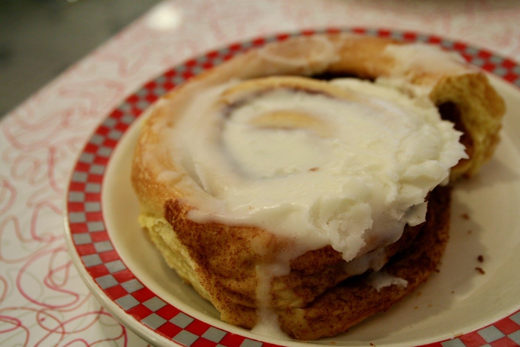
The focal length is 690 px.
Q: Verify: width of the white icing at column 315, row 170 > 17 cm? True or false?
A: false
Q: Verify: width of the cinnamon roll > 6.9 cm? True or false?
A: true
